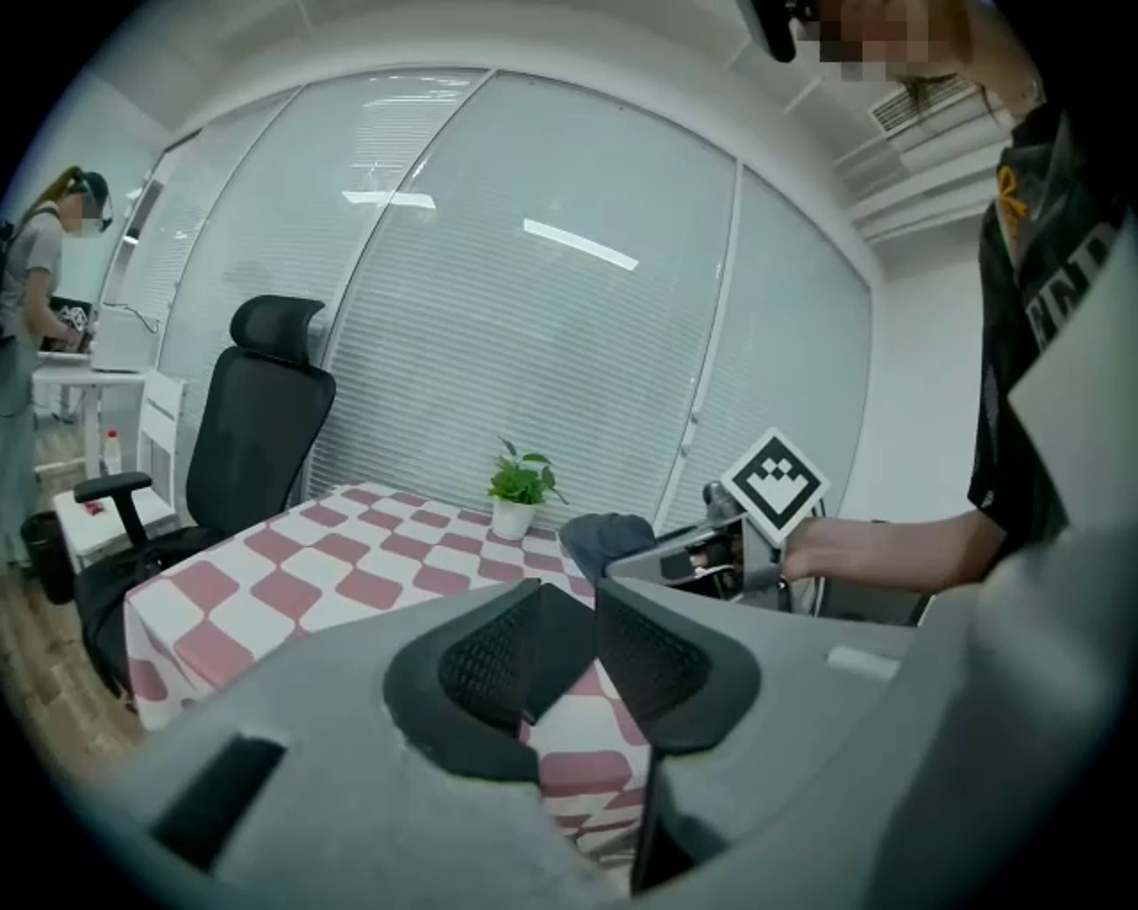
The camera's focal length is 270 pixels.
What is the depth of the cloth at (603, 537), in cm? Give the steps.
Real size ≈ 7.1 cm
Edges: (573, 558), (636, 516)
Apparent size = √((636 − 573)² + (558 − 516)²) = 76 px
Distance from the camera = focal length × real size ÷ apparent size = 270 × 7.1 ÷ 76 = 25.2 cm
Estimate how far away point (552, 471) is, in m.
0.74
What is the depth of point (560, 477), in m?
0.75
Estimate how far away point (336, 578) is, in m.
0.28
